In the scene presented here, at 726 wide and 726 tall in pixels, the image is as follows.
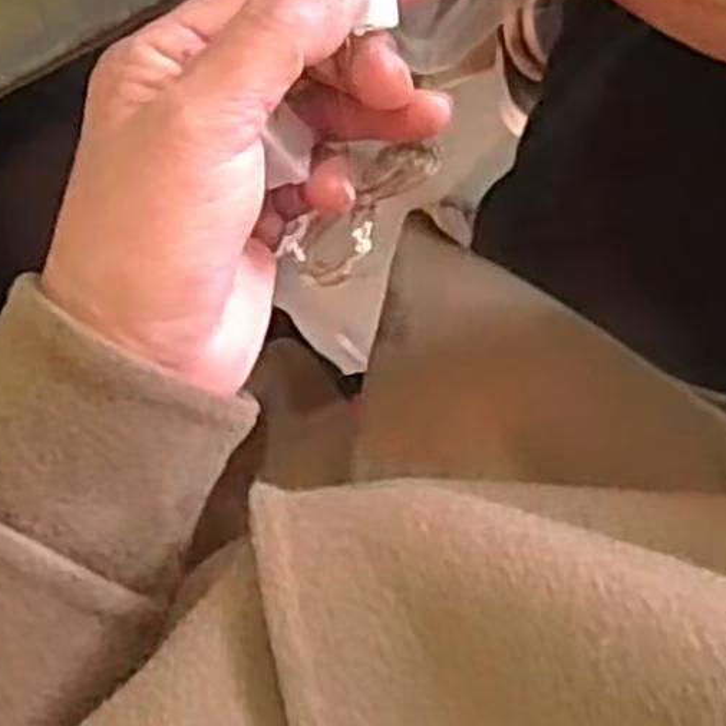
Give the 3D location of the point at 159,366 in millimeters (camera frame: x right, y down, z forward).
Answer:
(-47, 1, 248)

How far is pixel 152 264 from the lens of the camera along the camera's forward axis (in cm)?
24.1

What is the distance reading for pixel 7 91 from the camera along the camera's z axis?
0.967ft

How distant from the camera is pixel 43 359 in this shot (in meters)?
0.245

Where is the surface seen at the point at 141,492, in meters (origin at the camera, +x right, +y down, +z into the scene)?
(-0.054, 0.030, 0.264)

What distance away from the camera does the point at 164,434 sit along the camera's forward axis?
0.257 m

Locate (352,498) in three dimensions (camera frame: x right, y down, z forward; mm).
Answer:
(-4, 29, 257)

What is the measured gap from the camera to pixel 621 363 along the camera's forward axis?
381 mm

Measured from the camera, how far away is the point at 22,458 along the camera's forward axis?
9.71 inches

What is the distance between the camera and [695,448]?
37.1cm

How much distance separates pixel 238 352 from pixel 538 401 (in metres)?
0.116

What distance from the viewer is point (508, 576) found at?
22.9 centimetres

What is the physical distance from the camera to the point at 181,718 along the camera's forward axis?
22.8 cm

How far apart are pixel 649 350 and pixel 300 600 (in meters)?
0.218
